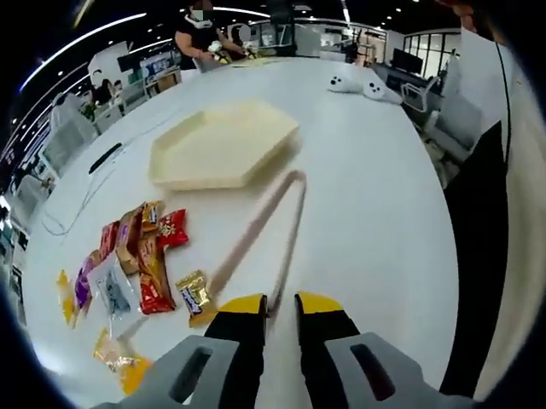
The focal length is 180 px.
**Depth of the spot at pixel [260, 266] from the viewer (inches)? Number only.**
5.5

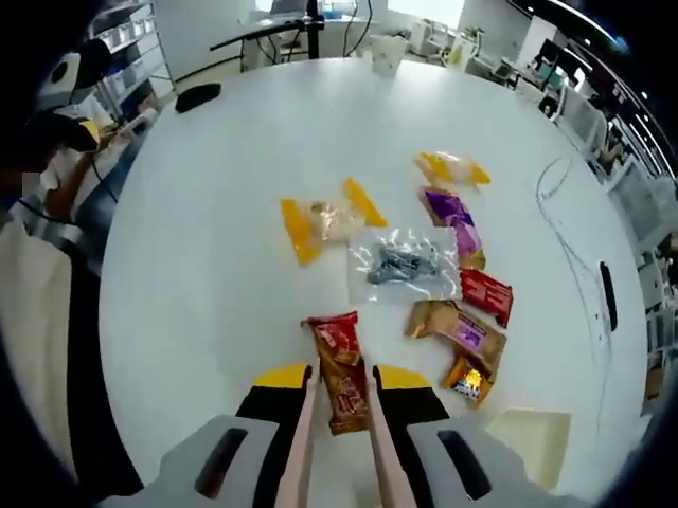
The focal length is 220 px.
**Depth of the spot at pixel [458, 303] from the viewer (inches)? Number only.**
6.1

